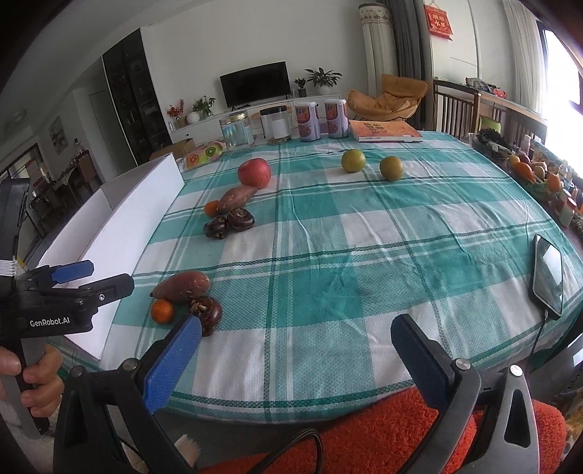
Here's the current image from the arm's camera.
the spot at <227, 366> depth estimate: 7.6 in
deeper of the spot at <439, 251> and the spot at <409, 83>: the spot at <409, 83>
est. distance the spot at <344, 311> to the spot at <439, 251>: 6.1 in
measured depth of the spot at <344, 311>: 8.7 in
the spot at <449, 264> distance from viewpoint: 9.2 in
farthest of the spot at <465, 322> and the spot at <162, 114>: the spot at <162, 114>
